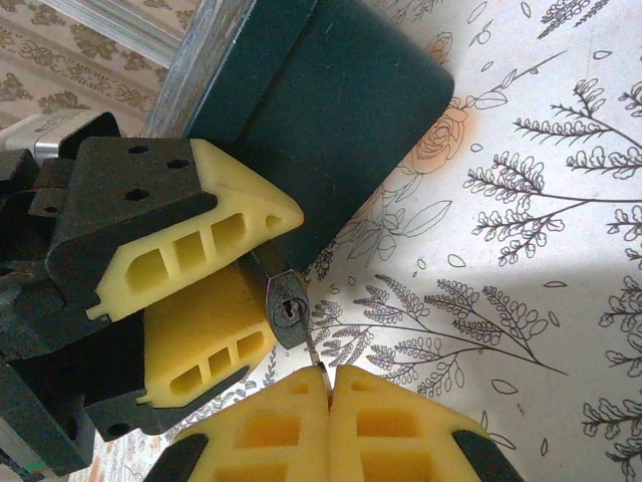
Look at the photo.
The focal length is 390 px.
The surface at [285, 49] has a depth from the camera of 11.0cm.
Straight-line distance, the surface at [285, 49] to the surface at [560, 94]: 7.6cm.
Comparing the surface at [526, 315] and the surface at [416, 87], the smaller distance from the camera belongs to the surface at [526, 315].
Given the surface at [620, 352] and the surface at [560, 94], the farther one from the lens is the surface at [560, 94].
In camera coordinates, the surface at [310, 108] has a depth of 12.6cm.
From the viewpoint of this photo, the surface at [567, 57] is 10.7cm away.
